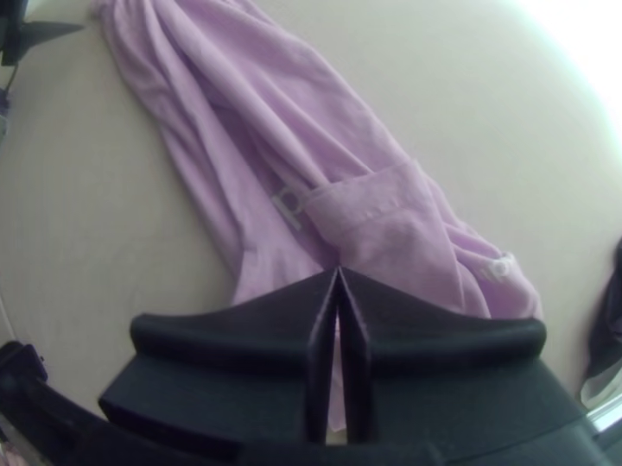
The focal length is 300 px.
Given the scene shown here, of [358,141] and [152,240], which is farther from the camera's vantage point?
[152,240]

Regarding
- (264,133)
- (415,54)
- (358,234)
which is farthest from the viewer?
(415,54)

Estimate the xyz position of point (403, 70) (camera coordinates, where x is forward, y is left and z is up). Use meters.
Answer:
(0.208, -0.075, 0.132)

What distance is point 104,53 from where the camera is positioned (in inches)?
8.74

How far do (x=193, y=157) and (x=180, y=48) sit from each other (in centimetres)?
10.0

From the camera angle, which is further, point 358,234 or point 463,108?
point 463,108

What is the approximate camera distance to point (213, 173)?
0.201 m

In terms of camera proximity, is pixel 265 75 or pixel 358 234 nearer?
pixel 358 234

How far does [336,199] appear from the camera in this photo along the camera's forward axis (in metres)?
0.165

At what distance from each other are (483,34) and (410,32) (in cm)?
8.3

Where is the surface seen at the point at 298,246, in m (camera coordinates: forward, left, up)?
(0.192, 0.008, -0.009)

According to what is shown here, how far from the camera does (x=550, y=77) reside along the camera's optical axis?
0.665ft

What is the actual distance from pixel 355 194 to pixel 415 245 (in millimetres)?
44

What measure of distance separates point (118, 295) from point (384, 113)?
0.851 ft

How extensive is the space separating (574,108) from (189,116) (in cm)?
37.4

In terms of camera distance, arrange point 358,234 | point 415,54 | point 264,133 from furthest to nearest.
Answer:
point 415,54, point 264,133, point 358,234

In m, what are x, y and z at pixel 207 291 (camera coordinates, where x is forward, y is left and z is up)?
(0.203, 0.074, -0.043)

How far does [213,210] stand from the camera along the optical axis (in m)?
0.204

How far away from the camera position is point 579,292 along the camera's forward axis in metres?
0.190

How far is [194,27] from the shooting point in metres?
0.198

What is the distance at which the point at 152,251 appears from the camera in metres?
0.206

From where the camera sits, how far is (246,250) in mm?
189

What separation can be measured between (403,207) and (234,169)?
0.116 metres
